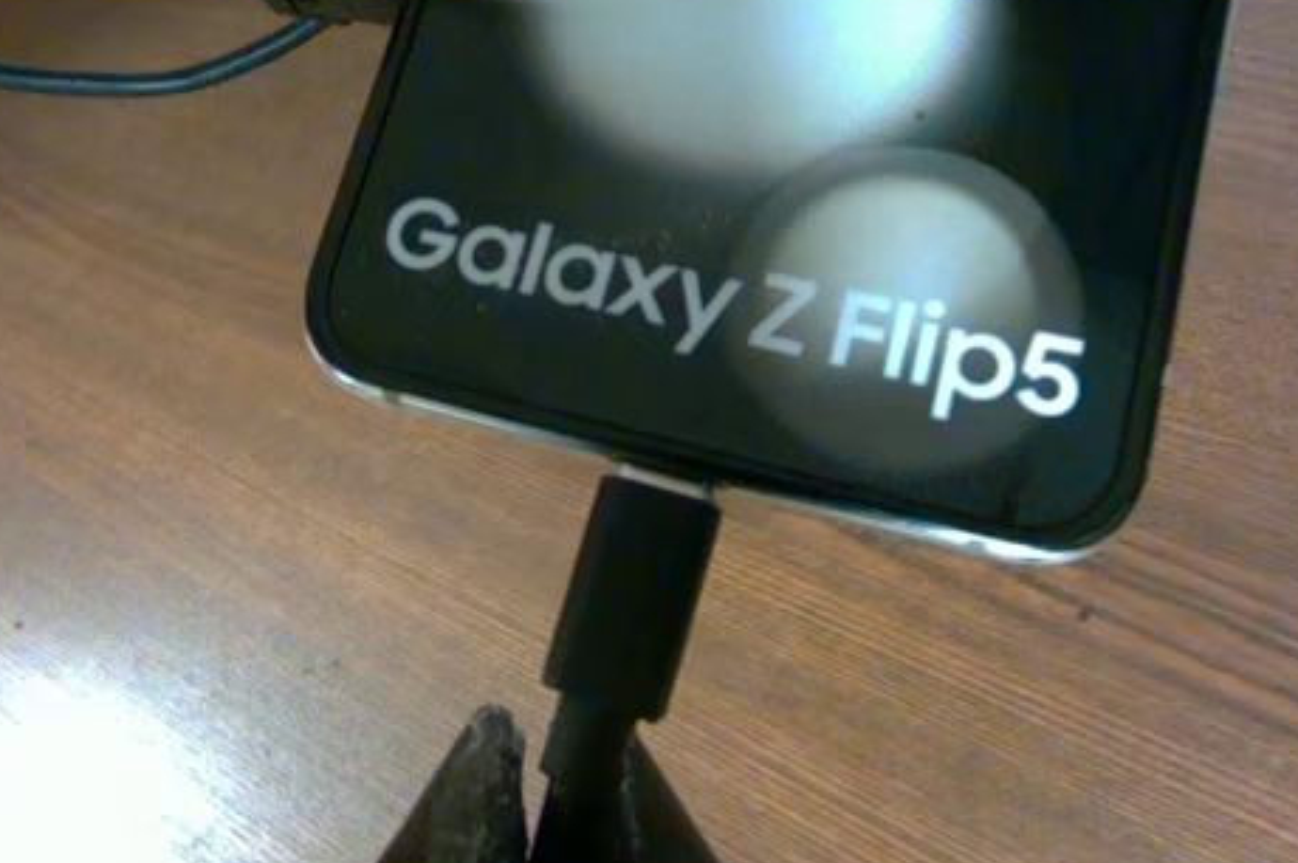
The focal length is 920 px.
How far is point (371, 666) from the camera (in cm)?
31.7
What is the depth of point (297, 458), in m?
0.361
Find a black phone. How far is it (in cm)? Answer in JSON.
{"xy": [757, 235], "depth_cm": 7.9}
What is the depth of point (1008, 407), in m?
0.074
